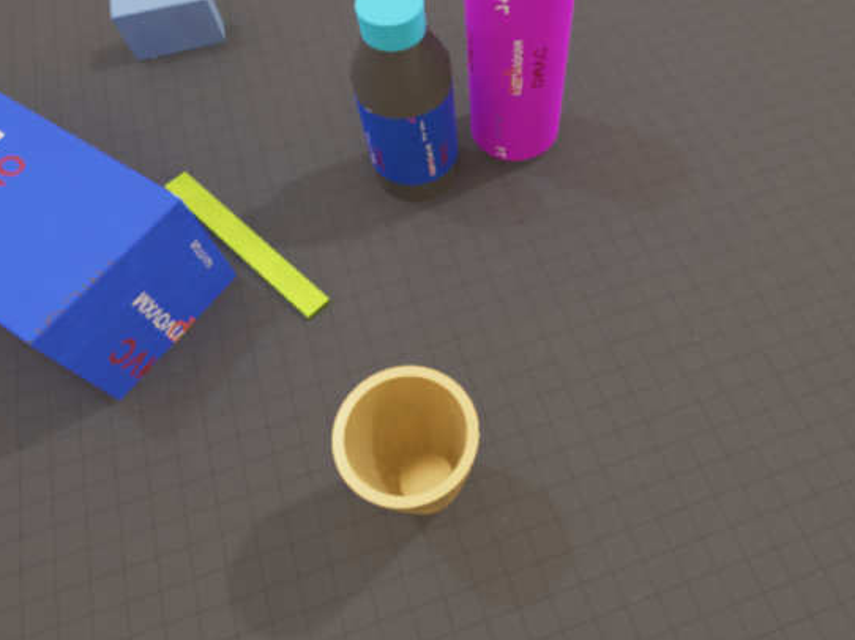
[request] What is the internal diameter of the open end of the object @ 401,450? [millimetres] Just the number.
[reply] 45
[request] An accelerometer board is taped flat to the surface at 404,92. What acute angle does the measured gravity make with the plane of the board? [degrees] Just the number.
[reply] 29
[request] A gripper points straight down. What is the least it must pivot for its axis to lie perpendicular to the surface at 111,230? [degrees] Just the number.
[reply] 0
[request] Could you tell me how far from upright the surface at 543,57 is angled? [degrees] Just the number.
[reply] 0
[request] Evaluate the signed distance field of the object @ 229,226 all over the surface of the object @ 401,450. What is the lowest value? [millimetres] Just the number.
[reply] 89
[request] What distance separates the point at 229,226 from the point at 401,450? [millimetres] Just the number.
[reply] 171
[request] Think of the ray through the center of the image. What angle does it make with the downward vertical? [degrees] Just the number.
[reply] 28
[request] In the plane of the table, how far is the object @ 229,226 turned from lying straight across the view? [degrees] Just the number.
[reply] 45
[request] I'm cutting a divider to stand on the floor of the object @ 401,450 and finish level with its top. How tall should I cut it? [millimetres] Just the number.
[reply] 72
